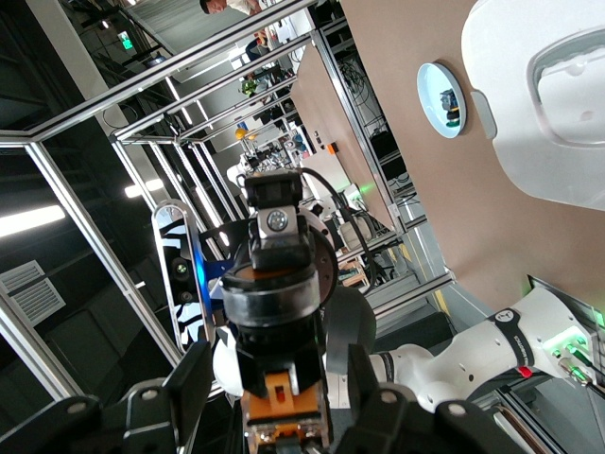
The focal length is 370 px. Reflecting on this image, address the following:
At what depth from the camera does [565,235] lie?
675 mm

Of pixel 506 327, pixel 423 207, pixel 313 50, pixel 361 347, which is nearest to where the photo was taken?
pixel 361 347

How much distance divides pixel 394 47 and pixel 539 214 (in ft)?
1.954

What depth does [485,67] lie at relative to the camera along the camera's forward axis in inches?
16.49

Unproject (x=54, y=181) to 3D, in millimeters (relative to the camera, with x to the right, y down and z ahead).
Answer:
(-861, -163, 1247)

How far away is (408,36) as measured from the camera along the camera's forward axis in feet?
2.963

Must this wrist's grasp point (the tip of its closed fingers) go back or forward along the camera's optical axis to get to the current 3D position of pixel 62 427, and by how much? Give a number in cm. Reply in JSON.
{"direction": "back", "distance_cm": 6.6}

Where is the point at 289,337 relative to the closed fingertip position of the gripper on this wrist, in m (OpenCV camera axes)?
(0.005, -0.014, -0.010)

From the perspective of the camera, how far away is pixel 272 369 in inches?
6.12

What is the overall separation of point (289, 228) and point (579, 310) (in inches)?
32.88

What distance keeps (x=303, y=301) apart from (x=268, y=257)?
0.079 feet

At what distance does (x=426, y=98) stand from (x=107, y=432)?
98.4 cm

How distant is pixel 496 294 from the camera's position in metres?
1.125

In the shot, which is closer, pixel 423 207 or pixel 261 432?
pixel 261 432

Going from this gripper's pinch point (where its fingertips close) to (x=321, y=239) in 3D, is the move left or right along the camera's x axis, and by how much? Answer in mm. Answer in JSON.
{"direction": "right", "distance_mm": 23}

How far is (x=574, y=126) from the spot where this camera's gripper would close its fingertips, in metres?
0.351

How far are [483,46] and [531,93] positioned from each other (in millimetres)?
80

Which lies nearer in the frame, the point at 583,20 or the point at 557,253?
the point at 583,20

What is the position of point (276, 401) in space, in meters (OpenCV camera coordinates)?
(-0.012, 0.074, 0.155)

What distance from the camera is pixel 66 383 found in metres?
0.894

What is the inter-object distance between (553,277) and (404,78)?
652 mm

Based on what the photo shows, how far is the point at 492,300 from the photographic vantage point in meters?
1.188

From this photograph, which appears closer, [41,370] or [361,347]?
[361,347]

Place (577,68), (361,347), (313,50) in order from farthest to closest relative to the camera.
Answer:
(313,50)
(577,68)
(361,347)

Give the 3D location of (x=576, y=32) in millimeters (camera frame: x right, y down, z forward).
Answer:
(219, -158, 293)

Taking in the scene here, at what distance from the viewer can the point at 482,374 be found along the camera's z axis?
2.501 feet

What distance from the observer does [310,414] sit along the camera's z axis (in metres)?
0.155
